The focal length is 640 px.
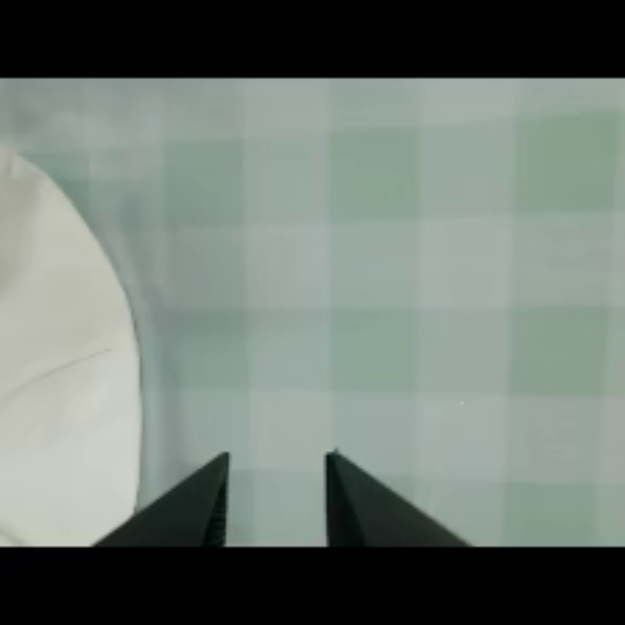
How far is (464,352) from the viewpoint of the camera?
30.2 centimetres

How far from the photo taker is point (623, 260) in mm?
284

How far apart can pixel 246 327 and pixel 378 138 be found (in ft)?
0.36

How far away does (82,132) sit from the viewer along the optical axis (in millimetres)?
329

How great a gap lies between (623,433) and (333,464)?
0.590 ft

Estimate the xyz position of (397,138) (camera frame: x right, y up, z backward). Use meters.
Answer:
(0.059, 0.097, -0.297)

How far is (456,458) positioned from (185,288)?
0.16 m

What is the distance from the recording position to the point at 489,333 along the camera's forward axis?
0.980ft

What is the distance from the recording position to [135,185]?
12.90 inches

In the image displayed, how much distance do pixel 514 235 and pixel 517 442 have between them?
96 millimetres

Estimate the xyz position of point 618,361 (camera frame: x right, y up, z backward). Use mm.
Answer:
(156, -6, -290)

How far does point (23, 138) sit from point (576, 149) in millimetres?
269

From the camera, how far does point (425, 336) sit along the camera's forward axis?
306 mm

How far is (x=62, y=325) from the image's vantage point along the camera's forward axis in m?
0.35

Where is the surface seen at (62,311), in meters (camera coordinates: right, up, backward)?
(-0.113, 0.020, -0.347)

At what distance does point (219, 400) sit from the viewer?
334 millimetres

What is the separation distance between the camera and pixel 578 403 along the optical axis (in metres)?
0.29

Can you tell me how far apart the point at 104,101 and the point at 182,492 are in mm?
237
